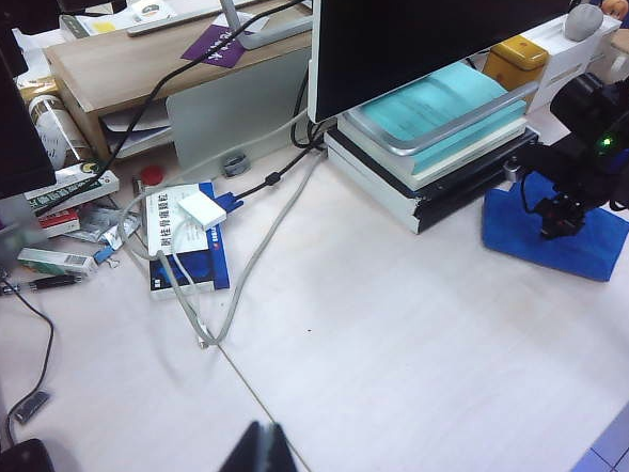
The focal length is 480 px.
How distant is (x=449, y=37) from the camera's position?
64.2 centimetres

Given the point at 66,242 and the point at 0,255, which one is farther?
the point at 66,242

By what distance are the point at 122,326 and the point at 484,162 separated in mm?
568

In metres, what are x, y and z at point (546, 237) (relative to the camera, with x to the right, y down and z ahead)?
(0.311, 0.002, 0.654)

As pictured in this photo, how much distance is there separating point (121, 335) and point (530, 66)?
74.8cm

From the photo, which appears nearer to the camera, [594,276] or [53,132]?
[594,276]

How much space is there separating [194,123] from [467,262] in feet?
1.41

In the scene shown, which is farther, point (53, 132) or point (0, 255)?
point (53, 132)

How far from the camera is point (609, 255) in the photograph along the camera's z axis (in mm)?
687

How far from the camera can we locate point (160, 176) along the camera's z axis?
76.0 centimetres

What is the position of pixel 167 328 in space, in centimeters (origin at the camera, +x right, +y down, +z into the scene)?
(-18.0, 11.3, 59.3)

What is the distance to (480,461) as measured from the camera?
504 millimetres

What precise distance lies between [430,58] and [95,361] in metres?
0.56

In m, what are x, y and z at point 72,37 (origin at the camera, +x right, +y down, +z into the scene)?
(-0.504, -0.412, 1.010)

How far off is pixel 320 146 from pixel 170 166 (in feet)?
0.82

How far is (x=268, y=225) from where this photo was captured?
28.07 inches

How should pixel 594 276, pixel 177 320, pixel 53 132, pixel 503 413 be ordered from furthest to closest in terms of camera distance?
pixel 53 132
pixel 594 276
pixel 177 320
pixel 503 413

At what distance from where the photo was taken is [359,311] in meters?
0.62

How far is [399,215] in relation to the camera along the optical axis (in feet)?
2.37

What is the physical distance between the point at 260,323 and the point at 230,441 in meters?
0.14

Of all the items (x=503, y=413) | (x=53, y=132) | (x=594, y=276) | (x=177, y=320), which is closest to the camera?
(x=503, y=413)

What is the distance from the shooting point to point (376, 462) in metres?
0.50

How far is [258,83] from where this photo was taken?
2.345ft
